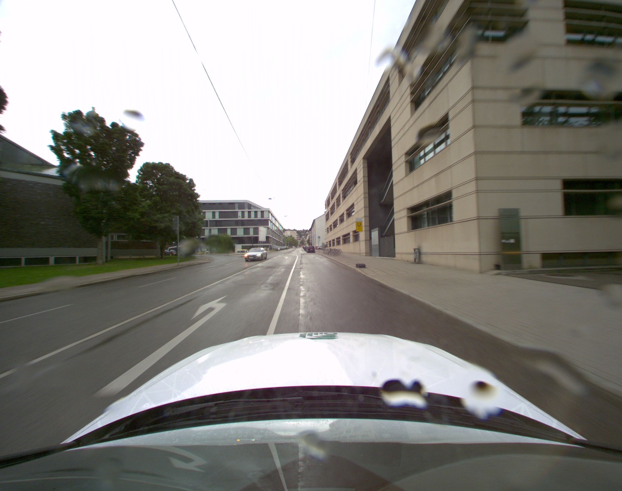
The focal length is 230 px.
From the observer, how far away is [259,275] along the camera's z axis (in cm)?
1233

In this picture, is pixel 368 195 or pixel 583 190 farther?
pixel 368 195

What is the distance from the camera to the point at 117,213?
2057cm

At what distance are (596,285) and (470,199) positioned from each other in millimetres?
5324

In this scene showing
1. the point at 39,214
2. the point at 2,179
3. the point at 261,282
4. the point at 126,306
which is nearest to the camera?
the point at 126,306

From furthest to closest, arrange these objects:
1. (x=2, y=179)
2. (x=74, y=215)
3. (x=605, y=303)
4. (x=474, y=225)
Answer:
1. (x=74, y=215)
2. (x=2, y=179)
3. (x=474, y=225)
4. (x=605, y=303)

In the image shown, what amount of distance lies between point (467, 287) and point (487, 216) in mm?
4977

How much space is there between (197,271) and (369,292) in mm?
13824

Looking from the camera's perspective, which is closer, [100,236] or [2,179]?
[2,179]

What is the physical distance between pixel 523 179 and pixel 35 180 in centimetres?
3771

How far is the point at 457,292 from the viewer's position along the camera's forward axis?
6.97 meters

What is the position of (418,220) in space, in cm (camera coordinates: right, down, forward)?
(763, -170, 1717)

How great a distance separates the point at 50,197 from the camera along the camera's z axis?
22.5 meters

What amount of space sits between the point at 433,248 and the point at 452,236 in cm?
199

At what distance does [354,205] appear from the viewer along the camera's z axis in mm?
35184

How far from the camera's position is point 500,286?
24.8 ft

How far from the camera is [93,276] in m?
13.9

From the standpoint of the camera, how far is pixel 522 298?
20.0 ft

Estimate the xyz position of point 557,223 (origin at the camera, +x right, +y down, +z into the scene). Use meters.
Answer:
(11.26, -0.96, 10.83)

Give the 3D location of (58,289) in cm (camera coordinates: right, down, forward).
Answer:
(-1091, 189, 989)

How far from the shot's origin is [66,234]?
913 inches

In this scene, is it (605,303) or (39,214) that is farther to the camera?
(39,214)

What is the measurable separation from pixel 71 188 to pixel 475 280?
29.8 meters
